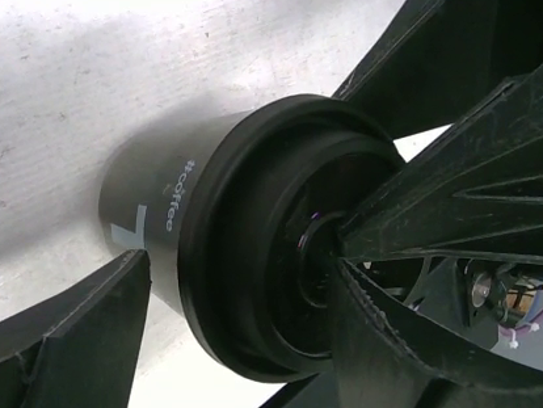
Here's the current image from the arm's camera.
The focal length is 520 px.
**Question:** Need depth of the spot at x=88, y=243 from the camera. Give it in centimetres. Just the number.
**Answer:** 21.5

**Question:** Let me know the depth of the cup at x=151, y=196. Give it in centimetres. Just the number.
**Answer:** 16.5

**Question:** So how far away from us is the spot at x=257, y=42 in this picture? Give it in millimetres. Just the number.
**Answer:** 253

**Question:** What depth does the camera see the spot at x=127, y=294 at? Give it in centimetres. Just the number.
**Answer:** 12.5

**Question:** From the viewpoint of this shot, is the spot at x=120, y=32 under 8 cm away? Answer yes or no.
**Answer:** No

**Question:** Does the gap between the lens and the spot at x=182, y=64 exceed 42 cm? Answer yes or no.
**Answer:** No

